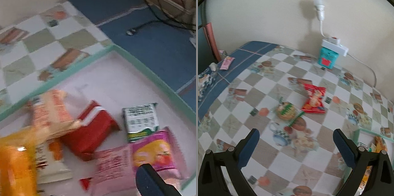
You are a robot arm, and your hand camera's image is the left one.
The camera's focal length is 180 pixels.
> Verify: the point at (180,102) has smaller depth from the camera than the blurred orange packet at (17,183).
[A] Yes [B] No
B
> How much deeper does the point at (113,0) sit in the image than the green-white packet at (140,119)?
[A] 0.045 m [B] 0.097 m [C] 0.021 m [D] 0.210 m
D
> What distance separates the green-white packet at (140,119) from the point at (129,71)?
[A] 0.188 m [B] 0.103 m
B
